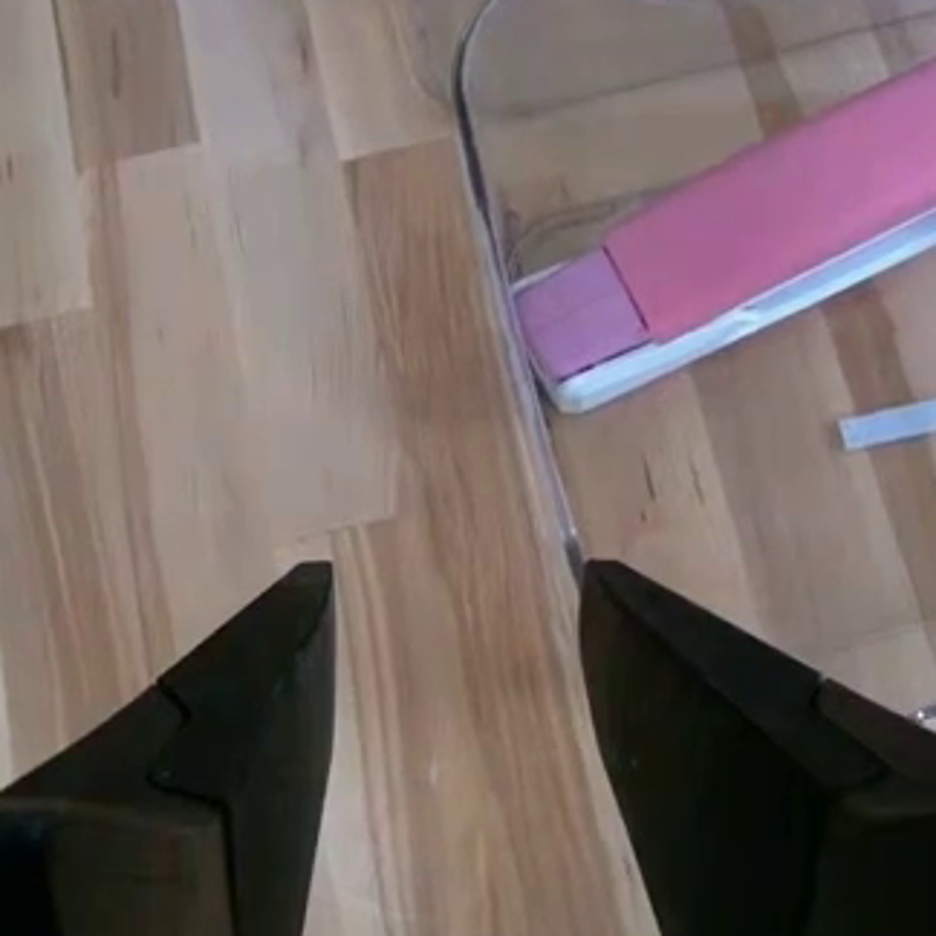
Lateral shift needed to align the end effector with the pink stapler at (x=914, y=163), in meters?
My estimate is 0.114m to the right.
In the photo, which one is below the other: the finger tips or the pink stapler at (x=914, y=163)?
The finger tips appear below the pink stapler at (x=914, y=163) in the photo.
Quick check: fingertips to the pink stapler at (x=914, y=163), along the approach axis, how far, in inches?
5.1in or so.
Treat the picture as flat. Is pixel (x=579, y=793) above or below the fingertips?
In the picture, pixel (x=579, y=793) is below the fingertips.
